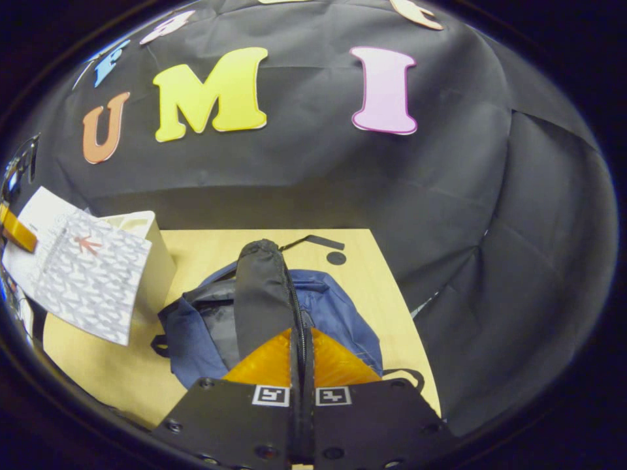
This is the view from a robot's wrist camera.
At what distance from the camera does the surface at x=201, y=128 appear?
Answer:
473 millimeters or so.
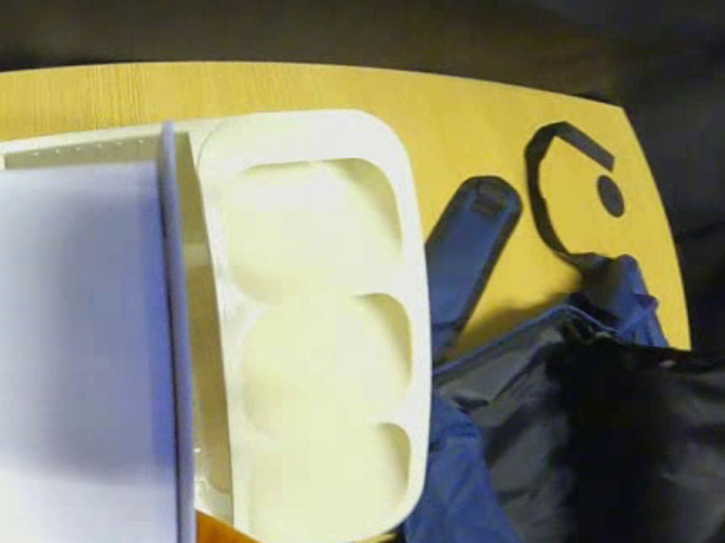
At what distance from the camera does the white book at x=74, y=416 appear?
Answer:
82 millimeters or so.
